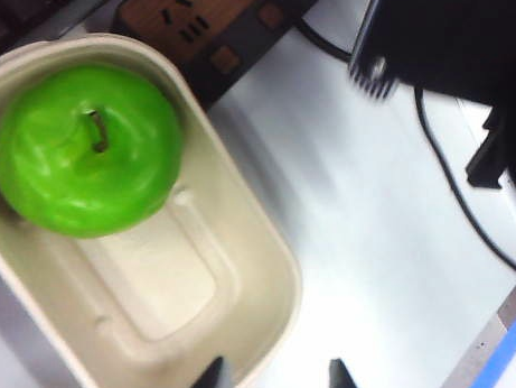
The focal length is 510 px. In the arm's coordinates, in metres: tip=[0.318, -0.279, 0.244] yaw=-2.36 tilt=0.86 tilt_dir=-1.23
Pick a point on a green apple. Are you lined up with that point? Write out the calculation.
Green apple: at (86, 149)
Spot straight below the gripper: (137, 312)
Gap right in the image ≈ -0.036 m
Gap up in the image ≈ 0.070 m
Image right, in the arm's axes = (cos(yaw), sin(yaw)) = (cos(-2.36), sin(-2.36)) = (-0.710, -0.704)
Image up, in the arm's axes = (-sin(yaw), cos(yaw)) = (0.704, -0.710)
Move = gap right * image right + gap up * image up = -0.036 * (-0.710, -0.704) + 0.070 * (0.704, -0.710) = (0.075, -0.024) m
Goal = tip + move = (0.318, -0.279) + (0.075, -0.024) = (0.393, -0.303) m
Distance to move = sqrt(0.075^2 + (-0.024)^2) = 0.079 m
Lined up (within 0.02 m)? 0.079 >= 0.02, so no
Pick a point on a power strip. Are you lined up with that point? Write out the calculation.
Power strip: at (215, 10)
Spot straight below the gripper: (137, 312)
Gap right in the image ≈ 0.019 m
Gap up in the image ≈ 0.167 m
Image right, in the arm's axes = (cos(yaw), sin(yaw)) = (cos(-2.36), sin(-2.36)) = (-0.710, -0.704)
Image up, in the arm's axes = (-sin(yaw), cos(yaw)) = (0.704, -0.710)
Move = gap right * image right + gap up * image up = 0.019 * (-0.710, -0.704) + 0.167 * (0.704, -0.710) = (0.104, -0.132) m
Goal = tip + move = (0.318, -0.279) + (0.104, -0.132) = (0.422, -0.411) m
Distance to move = sqrt(0.104^2 + (-0.132)^2) = 0.168 m
Lined up (within 0.02 m)? 0.168 >= 0.02, so no
